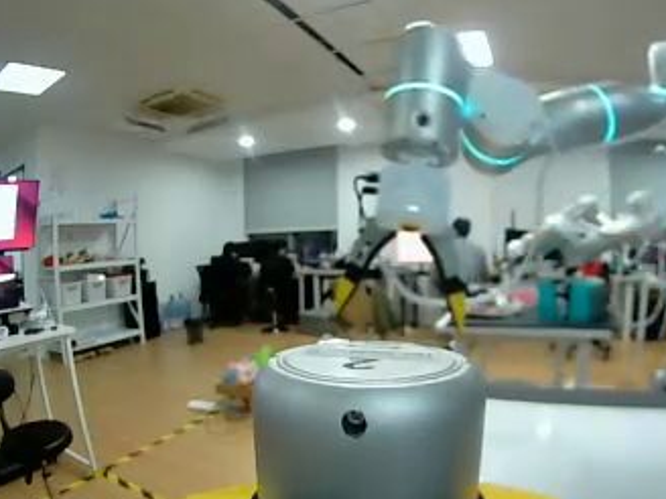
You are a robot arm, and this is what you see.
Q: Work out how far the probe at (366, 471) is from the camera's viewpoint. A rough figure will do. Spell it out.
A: seven centimetres
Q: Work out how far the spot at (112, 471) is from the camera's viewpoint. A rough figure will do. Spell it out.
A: one hundred seventy-six centimetres
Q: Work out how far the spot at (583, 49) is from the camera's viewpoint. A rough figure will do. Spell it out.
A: two hundred seventy-two centimetres
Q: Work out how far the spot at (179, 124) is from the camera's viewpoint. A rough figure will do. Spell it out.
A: four hundred eighty-two centimetres
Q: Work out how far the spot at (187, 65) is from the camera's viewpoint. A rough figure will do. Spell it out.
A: three hundred twenty-six centimetres
